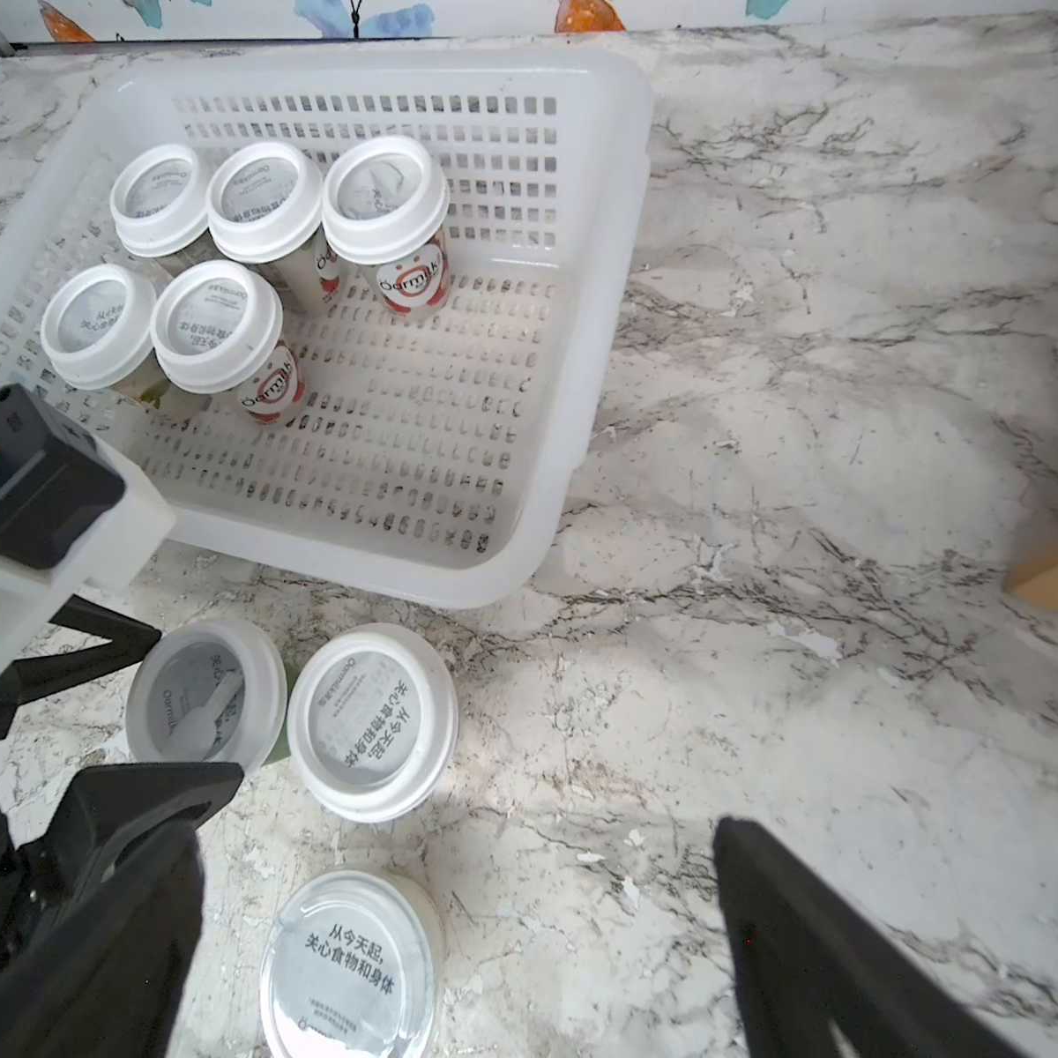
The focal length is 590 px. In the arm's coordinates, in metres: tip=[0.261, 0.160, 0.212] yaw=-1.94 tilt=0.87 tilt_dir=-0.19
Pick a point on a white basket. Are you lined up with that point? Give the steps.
White basket: pixel (406, 490)
Spot straight below the gripper: (537, 812)
Offset right in the picture ≈ -0.068 m
Offset up in the picture ≈ 0.160 m
Picture right, in the arm's axes = (cos(yaw), sin(yaw)) = (cos(-1.94), sin(-1.94)) = (-0.361, -0.933)
Picture up, in the arm's axes = (-sin(yaw), cos(yaw)) = (0.933, -0.361)
Move = offset right × picture right + offset up × picture up = -0.068 × (-0.361, -0.933) + 0.160 × (0.933, -0.361) = (0.174, 0.006) m
Goal = tip + move = (0.261, 0.160) + (0.174, 0.006) = (0.435, 0.166) m
Distance to move = √(0.174² + 0.006²) = 0.174 m
Lined up (within 0.02 m)? 0.174 ≥ 0.02, so no
